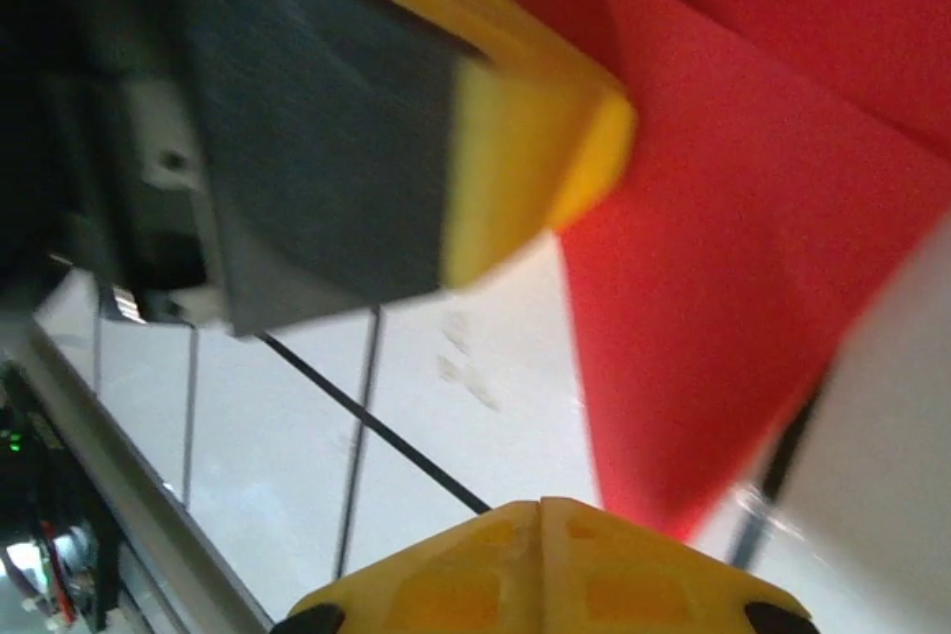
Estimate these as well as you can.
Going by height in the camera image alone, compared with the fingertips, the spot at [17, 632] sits lower.
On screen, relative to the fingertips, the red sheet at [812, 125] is higher.
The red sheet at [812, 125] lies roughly 7.1 centimeters from the fingertips.
